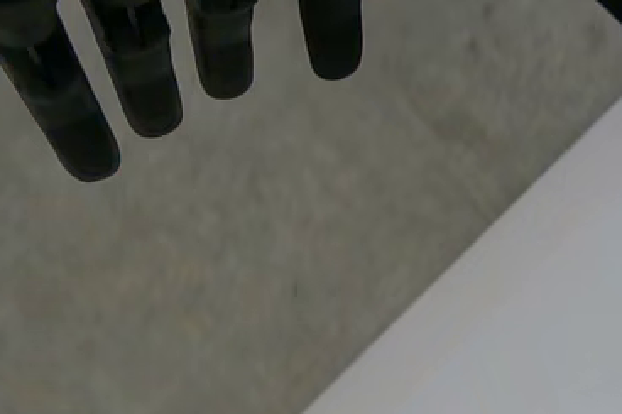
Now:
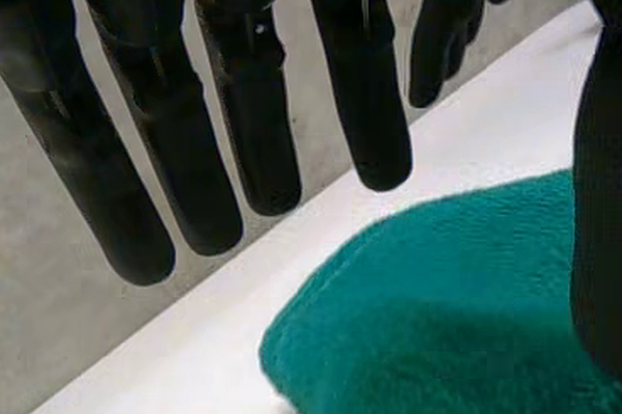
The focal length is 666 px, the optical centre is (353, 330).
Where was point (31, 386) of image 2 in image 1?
[374, 314]
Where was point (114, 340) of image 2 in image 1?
[441, 266]
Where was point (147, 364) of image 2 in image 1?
[501, 278]
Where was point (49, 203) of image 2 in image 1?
[376, 142]
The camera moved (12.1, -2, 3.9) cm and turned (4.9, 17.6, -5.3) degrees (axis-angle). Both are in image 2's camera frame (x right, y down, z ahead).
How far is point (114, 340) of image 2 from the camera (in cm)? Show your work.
Same point in image 1: (441, 266)
Lens distortion: small
Without the rotation = (441, 266) rotated by (-4.9, -17.6, 5.3) degrees = (238, 322)
Disparity in x = 238 - 114 = 124 px
Pixels from centre = 238 - 353 = -115 px
Depth = (focal length * move right - pixels from centre * move ahead) / disparity = (666 * 12.1 - (-115) * 3.9) / 124 = (8058.6 - (-448.5)) / 124 = 8507.1 / 124 = 68.6 cm
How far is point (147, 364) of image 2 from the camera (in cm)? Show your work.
Same point in image 1: (501, 278)
Lens distortion: small
Without the rotation = (501, 278) rotated by (-4.9, -17.6, 5.3) degrees = (295, 340)
Disparity in x = 295 - 147 = 148 px
Pixels from centre = 295 - 353 = -58 px
Depth = (focal length * move right - pixels from centre * move ahead) / disparity = (666 * 12.1 - (-58) * 3.9) / 148 = (8058.6 - (-226.2)) / 148 = 8284.8 / 148 = 56.0 cm
